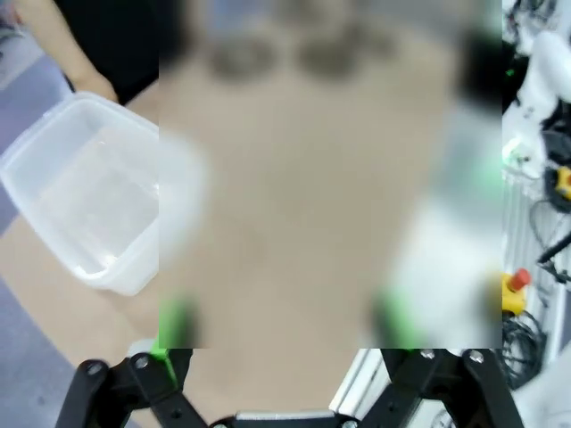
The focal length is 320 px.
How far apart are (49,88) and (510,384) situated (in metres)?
3.048

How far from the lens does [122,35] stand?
584mm

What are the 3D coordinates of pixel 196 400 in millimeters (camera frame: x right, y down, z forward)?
(-107, 221, 341)

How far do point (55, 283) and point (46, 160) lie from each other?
21.8cm

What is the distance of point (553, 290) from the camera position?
1.969ft

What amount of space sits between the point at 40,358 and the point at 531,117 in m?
2.012

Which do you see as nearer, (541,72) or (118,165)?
(118,165)

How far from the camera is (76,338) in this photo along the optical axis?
1.182 feet

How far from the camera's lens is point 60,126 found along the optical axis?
445mm

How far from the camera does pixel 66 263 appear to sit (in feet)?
0.973

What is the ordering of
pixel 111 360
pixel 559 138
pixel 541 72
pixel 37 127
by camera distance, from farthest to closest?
pixel 559 138, pixel 541 72, pixel 37 127, pixel 111 360

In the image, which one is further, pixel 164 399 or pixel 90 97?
pixel 90 97

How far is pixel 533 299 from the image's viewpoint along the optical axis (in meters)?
0.589

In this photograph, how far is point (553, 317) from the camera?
0.512 m

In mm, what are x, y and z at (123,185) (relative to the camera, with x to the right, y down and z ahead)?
(-265, -54, 485)

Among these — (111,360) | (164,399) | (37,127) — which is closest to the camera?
(164,399)

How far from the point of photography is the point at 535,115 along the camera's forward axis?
0.642 m

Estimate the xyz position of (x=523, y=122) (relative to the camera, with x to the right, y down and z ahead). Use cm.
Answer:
(64.9, -26.3, 68.3)

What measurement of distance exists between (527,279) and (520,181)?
15.77 inches

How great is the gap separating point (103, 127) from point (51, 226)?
18.9 cm

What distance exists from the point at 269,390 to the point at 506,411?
342mm

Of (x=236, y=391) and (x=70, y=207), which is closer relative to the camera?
(x=236, y=391)

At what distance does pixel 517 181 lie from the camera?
0.760 m
